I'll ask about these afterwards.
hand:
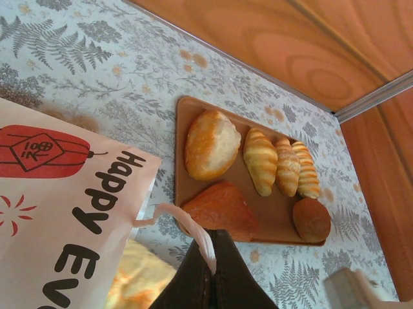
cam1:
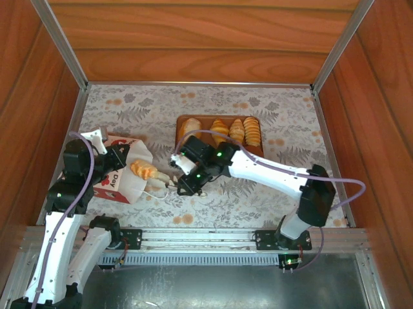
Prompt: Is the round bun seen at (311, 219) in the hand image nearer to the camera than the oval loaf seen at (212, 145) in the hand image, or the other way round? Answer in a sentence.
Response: It's the oval loaf.

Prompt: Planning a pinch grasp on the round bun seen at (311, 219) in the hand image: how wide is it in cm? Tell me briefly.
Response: About 8.2 cm.

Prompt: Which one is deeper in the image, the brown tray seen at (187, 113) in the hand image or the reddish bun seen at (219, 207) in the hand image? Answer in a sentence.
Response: The brown tray is the farther one.

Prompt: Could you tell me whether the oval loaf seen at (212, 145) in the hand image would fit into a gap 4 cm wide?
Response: No.

